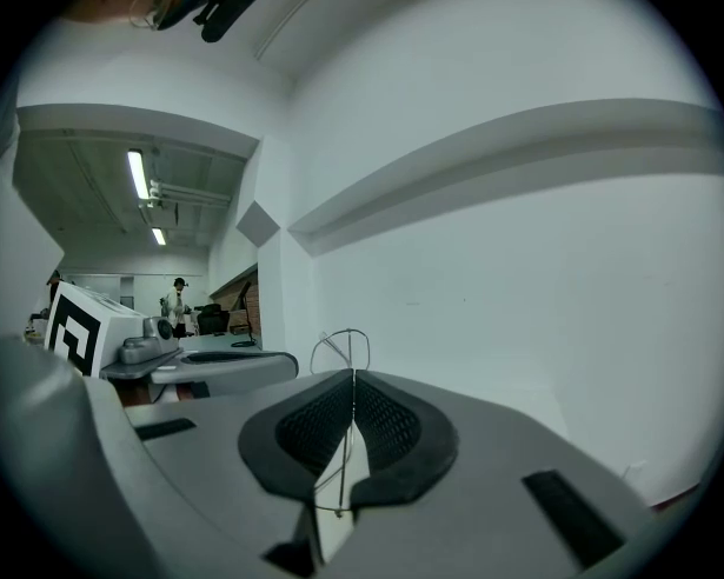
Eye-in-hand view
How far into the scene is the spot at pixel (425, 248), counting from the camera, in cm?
Approximately 57.7 centimeters.

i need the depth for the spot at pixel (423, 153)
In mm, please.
Approximately 430 millimeters.

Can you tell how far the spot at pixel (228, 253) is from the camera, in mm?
Approximately 2142 millimeters.

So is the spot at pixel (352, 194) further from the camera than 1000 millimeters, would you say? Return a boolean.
False

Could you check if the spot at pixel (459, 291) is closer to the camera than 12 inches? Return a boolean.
False

